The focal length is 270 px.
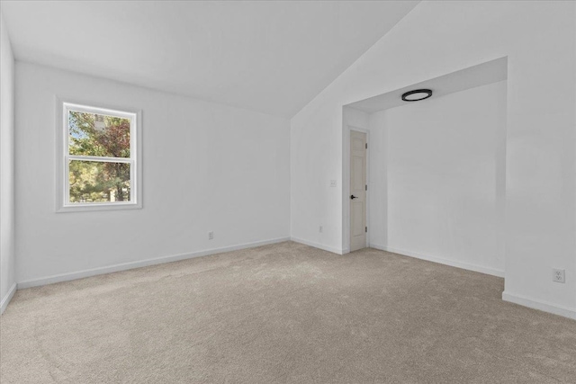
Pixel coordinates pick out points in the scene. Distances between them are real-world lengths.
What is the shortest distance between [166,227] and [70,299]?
1486mm

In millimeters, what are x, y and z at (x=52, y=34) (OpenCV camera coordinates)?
(-2438, -1631, 2832)

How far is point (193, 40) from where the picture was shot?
3.31m

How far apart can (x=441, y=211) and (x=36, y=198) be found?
5.28m

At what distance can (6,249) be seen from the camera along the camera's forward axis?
270 centimetres

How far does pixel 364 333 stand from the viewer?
84.7 inches

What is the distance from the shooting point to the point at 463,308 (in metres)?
2.57

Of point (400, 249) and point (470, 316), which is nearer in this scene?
point (470, 316)

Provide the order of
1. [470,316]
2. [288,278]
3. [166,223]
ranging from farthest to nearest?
1. [166,223]
2. [288,278]
3. [470,316]

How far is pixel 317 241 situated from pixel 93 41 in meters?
4.25

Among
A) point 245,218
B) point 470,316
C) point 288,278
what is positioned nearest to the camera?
point 470,316

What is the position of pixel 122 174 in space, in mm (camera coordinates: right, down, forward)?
(-2328, -241, 3854)

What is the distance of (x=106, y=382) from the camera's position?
1.62 m

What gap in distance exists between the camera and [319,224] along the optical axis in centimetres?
505

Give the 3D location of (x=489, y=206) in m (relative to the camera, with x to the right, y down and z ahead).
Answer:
(2.65, 0.19, 3.60)

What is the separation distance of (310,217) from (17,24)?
4.53 m

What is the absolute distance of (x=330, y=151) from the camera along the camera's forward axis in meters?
4.79

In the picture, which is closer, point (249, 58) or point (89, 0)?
point (89, 0)

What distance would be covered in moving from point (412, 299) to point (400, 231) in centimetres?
194

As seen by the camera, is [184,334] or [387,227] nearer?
[184,334]

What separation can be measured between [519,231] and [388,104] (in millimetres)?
2618

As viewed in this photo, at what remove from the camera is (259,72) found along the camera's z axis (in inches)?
164

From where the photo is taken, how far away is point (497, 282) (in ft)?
10.6
